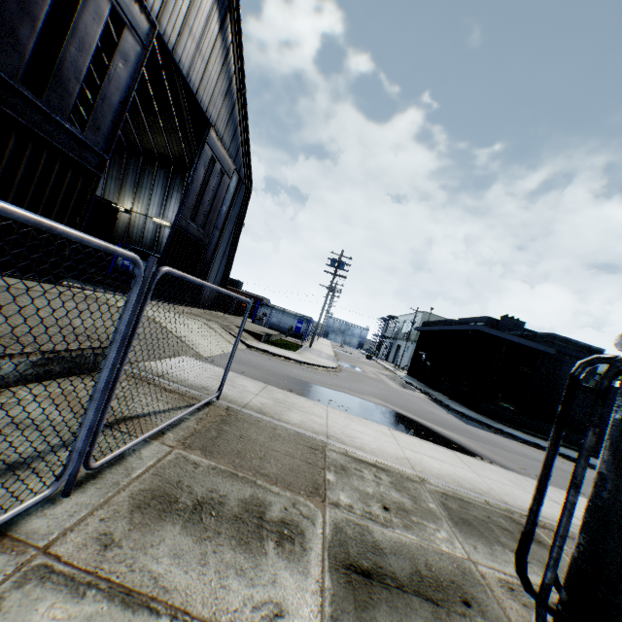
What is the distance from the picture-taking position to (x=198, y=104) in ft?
52.8

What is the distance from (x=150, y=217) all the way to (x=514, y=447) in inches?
1196

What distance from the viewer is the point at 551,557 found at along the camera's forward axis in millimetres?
2561

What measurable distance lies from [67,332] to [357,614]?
6230 mm

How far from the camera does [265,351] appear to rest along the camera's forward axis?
16953mm

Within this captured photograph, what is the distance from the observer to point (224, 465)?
407cm

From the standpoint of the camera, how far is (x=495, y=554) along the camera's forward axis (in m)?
4.12

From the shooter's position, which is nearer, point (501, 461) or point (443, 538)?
point (443, 538)

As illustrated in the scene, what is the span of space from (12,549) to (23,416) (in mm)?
2070

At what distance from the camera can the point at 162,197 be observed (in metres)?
27.1

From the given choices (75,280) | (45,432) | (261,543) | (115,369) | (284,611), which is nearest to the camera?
(284,611)

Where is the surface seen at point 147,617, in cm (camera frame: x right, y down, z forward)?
(-104, 195, 198)

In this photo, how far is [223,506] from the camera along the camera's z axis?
10.7 ft

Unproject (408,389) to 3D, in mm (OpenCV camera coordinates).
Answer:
(7562, 6057, 24078)

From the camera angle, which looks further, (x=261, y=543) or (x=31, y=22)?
(x=31, y=22)

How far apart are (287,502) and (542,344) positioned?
1023 inches

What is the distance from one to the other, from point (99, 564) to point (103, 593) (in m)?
0.24

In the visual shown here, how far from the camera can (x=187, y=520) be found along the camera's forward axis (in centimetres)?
290

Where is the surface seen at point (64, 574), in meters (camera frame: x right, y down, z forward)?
(-1.64, 1.75, 2.06)

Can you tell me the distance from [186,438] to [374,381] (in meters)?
18.4

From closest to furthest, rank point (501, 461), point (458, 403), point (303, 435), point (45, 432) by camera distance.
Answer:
point (45, 432)
point (303, 435)
point (501, 461)
point (458, 403)

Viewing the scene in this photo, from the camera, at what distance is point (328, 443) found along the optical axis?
6.09 m

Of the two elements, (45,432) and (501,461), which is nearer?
(45,432)
